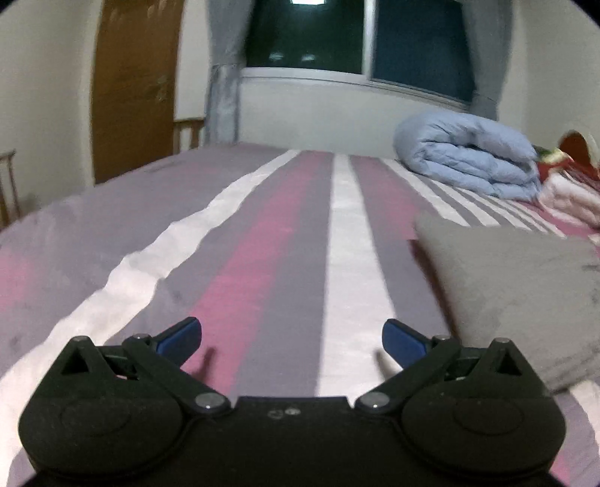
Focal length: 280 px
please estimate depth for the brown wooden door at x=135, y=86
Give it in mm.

about 1454 mm

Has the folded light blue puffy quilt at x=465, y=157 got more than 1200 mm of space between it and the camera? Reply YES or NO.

NO

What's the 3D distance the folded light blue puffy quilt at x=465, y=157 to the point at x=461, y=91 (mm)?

about 1162 mm

